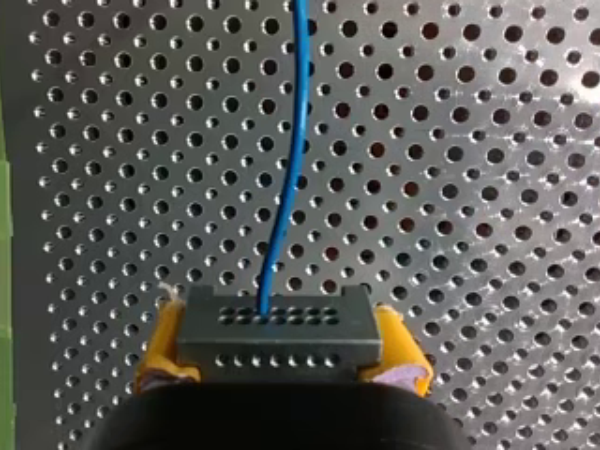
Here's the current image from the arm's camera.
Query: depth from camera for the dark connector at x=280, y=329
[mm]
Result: 111 millimeters
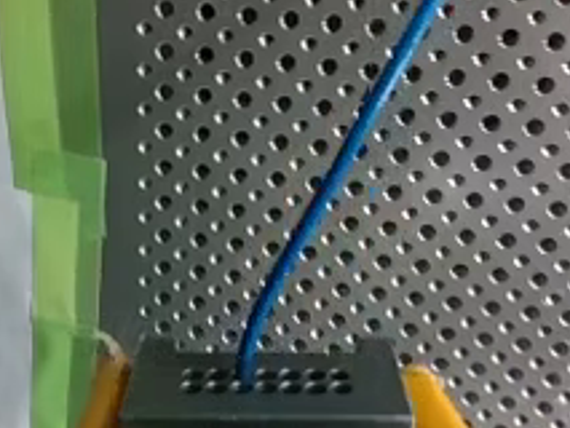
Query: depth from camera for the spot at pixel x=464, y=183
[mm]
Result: 408 millimeters
